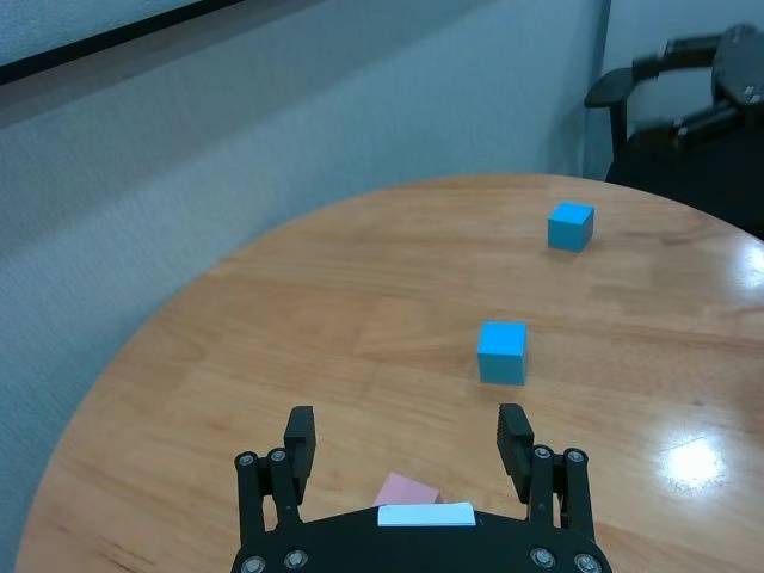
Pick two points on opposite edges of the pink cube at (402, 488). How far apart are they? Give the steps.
True span ≈ 2.8 cm
Opposite edges: (380, 489), (433, 487)
Apparent span = √((433 - 380)² + (489 - 487)²) = 53 px
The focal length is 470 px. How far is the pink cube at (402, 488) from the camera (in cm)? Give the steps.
Distance from the camera = focal length · true span / apparent span = 470 · 2.8 / 53 = 24.8 cm
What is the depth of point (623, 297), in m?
0.36
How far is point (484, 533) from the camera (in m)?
0.10
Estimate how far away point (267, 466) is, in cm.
14.4
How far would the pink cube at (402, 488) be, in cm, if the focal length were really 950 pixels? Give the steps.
Distance from the camera = focal length · true span / apparent span = 950 · 2.8 / 53 = 50.2 cm
